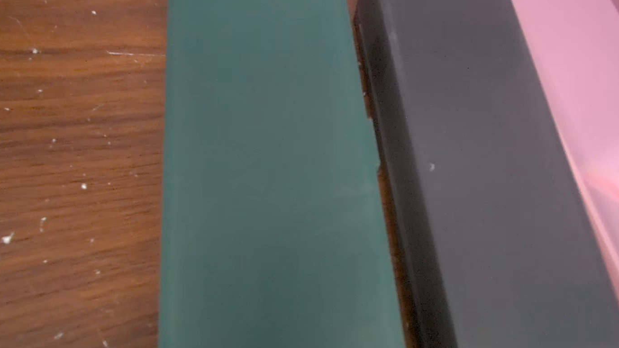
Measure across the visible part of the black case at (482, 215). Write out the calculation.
True size ~ 7.4 cm
Endpoints: (401, 244), (575, 183)
Size in the image = sqrt((575 - 401)**2 + (244 - 183)**2) = 184 px
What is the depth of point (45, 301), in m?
0.107
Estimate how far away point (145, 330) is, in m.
0.109
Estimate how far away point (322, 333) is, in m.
0.088
